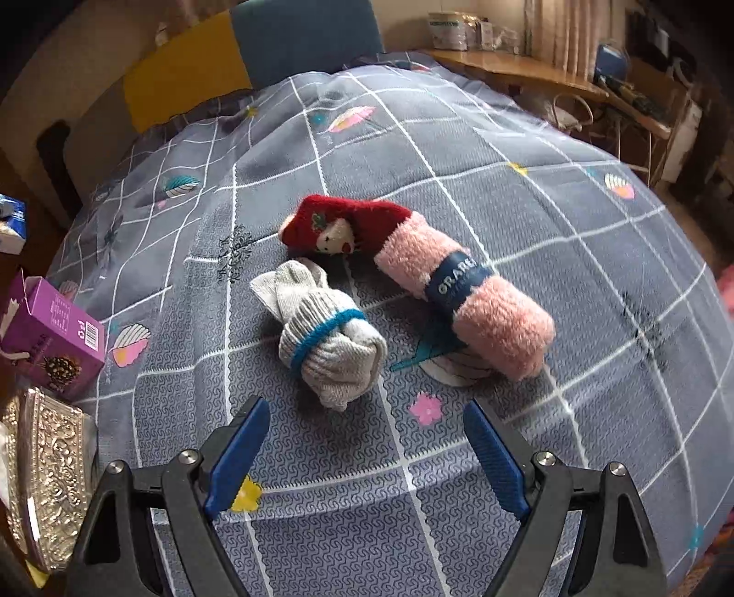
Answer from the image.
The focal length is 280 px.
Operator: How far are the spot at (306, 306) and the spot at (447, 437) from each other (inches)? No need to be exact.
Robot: 4in
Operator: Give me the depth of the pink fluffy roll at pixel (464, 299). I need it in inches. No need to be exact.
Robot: 6in
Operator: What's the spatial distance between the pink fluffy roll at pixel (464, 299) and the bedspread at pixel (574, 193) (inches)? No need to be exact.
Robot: 9in
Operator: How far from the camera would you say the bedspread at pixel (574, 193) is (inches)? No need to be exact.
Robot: 9in
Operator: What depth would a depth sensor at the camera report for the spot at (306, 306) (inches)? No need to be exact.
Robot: 6in
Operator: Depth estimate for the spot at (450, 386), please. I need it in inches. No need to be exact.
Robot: 6in
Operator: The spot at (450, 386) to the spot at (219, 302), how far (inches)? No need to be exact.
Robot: 8in
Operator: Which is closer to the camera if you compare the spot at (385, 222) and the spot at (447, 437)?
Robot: the spot at (447, 437)
